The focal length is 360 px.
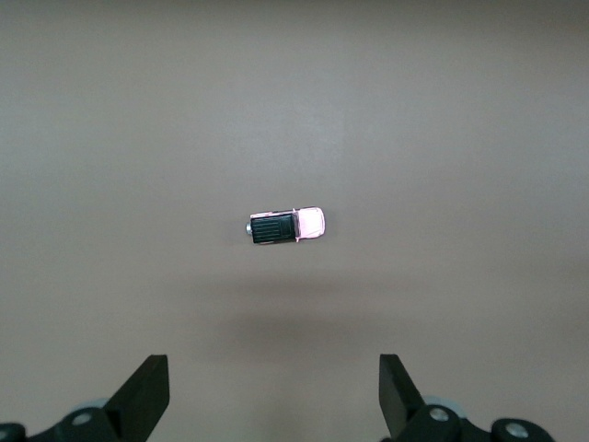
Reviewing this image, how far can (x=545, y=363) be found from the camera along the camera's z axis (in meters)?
0.65

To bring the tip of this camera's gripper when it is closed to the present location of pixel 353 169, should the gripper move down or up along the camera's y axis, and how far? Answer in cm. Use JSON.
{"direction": "up", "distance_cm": 15.8}

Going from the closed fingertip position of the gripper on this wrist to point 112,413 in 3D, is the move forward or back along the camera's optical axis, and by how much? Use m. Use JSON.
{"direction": "back", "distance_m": 0.050}

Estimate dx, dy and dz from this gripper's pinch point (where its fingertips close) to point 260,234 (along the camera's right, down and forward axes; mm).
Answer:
(-50, -47, 429)

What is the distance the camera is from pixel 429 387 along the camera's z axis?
654 millimetres

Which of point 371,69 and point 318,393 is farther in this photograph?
point 318,393

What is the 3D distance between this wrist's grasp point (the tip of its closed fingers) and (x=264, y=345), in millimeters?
518

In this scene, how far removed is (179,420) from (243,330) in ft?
0.72

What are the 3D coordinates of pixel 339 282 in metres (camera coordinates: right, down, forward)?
(0.075, 0.103, 0.641)

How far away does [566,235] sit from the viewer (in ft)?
2.04

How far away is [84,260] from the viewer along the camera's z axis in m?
0.65

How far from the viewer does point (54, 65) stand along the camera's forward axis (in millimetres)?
615

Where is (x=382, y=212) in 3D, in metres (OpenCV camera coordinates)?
(0.149, -0.022, 0.627)

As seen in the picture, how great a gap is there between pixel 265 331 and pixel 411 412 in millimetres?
563

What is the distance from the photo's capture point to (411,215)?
24.64 inches

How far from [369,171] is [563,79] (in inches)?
14.14

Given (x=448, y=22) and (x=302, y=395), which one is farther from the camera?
(x=302, y=395)

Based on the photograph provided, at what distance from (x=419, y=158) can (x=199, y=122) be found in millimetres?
387

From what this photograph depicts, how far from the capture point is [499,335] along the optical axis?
2.106ft

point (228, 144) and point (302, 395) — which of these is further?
point (302, 395)

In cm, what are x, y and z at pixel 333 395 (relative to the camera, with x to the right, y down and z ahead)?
(6.7, 31.7, 66.0)

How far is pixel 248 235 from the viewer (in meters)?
0.64

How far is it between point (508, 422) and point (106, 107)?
0.70 m

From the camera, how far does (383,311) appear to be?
643 millimetres

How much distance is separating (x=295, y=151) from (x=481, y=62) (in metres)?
0.35
